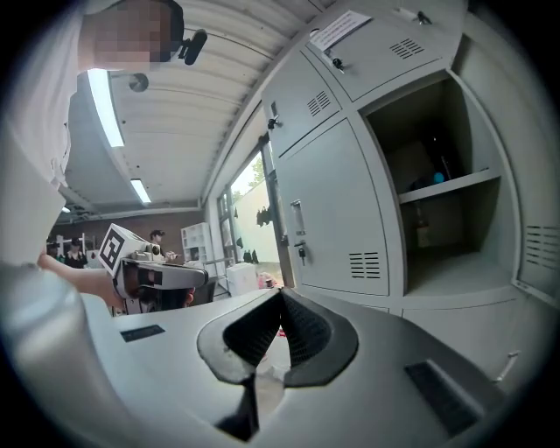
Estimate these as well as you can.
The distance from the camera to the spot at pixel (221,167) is 2.42 m.
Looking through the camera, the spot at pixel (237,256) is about 2.88 m away.
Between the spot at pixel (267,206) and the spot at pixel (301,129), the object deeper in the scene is the spot at pixel (267,206).
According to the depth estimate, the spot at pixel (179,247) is 3.39 m from the camera.
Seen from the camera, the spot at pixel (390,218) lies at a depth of 0.21 m.
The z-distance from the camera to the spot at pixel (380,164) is 0.22 m.
